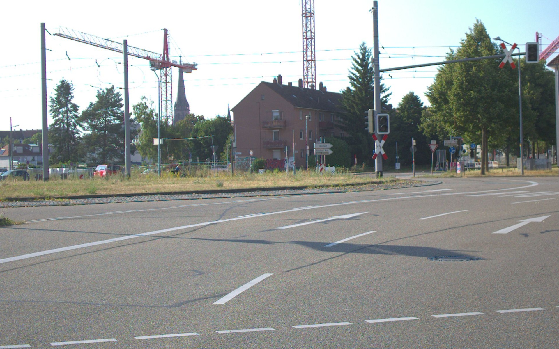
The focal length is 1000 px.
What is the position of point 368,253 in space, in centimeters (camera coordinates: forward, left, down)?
(1540, -140, 126)

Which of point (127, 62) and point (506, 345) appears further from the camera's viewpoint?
point (127, 62)

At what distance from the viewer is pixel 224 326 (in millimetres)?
8886

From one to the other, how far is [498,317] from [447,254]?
579cm

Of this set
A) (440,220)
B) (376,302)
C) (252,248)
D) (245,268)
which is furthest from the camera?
(440,220)

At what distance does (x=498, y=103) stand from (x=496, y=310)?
224ft

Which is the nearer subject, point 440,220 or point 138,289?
point 138,289

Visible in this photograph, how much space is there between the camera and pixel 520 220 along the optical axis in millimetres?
21383

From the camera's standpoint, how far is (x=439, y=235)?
18.5 m

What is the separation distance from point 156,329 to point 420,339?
7.53 feet

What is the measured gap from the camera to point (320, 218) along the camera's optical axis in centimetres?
2282

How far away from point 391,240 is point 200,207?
10.4 m

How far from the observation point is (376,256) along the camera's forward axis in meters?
14.9

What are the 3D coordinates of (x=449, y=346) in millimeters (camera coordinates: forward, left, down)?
(7993, -1378, 1397)

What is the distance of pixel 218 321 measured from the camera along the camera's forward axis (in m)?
9.18

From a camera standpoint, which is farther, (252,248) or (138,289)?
(252,248)

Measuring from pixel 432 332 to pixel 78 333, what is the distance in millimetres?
3063

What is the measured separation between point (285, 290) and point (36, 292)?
280cm

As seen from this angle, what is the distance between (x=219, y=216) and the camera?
77.9 feet

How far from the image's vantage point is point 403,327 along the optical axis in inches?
351

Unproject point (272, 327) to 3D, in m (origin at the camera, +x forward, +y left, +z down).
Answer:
(8.98, 0.04, 1.40)

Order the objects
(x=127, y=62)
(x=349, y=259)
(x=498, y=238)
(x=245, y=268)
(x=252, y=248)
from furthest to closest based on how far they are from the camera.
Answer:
(x=127, y=62) > (x=498, y=238) > (x=252, y=248) > (x=349, y=259) > (x=245, y=268)

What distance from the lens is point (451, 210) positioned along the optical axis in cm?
2469
